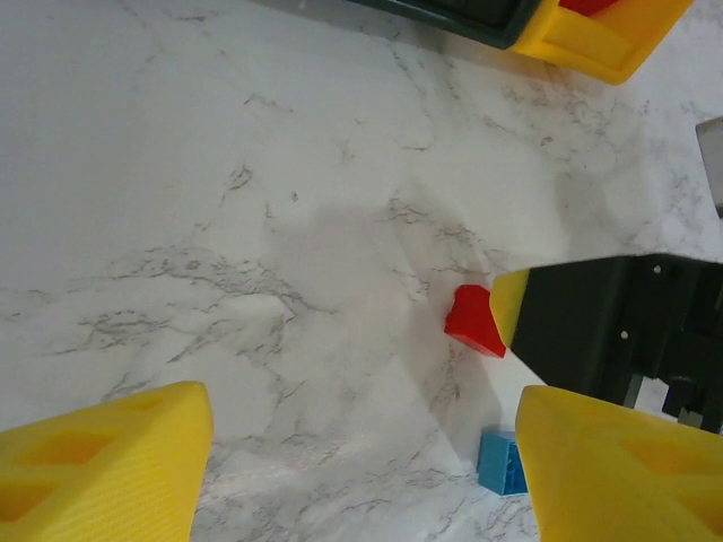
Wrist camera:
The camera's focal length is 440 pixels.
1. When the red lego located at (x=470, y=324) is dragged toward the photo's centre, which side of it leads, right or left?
left
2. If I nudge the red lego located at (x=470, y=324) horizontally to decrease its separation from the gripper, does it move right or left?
left
